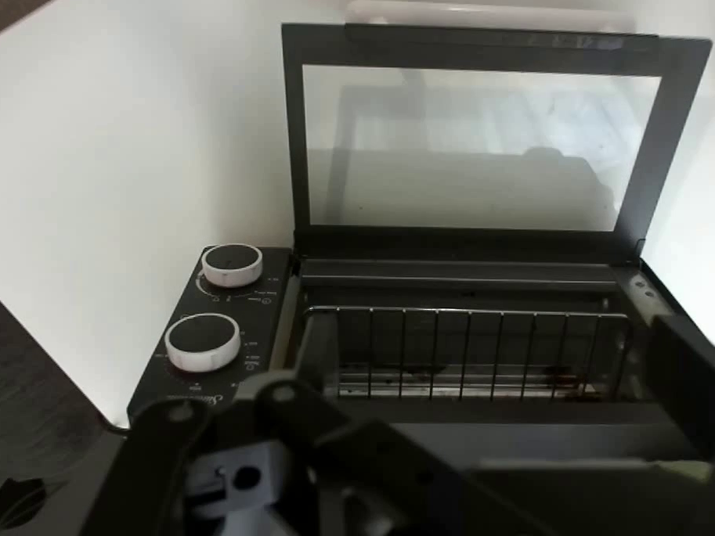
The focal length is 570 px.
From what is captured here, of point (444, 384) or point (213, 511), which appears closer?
point (213, 511)

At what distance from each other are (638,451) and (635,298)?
0.418 ft

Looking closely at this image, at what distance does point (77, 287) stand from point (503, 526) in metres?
0.510

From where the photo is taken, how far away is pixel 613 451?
0.318 metres

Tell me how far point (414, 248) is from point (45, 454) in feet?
2.925

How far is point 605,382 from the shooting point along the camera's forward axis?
1.364ft

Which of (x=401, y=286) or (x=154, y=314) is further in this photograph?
(x=154, y=314)

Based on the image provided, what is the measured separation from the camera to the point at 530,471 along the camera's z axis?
94mm

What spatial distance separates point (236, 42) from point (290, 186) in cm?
11.3

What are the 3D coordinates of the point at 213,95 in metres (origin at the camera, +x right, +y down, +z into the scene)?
(-0.108, -0.131, 0.440)

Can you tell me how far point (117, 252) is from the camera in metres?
0.496

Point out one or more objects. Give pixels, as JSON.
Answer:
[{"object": "wire rack", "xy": [463, 317]}]

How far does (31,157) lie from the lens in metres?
0.464

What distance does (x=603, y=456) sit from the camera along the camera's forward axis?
12.57 inches

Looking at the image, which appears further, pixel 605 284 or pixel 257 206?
pixel 257 206

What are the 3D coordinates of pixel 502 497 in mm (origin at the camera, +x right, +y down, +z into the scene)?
(21, 34, 83)

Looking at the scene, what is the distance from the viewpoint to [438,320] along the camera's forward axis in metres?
0.410

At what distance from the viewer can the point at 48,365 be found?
3.181 ft
